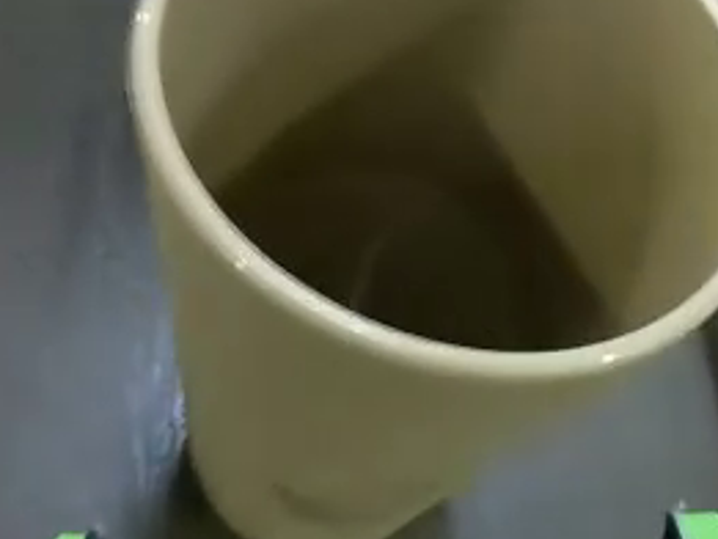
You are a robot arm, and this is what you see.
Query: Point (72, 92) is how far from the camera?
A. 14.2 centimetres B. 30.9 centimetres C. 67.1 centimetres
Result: B
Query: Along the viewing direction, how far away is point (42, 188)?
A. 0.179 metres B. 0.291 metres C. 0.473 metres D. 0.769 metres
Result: B
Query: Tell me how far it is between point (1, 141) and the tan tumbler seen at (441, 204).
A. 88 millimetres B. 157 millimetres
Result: B
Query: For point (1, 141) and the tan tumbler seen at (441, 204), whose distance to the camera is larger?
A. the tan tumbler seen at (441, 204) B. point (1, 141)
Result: B
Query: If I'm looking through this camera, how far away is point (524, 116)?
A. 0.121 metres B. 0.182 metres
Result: B
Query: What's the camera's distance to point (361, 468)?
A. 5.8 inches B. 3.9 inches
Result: A
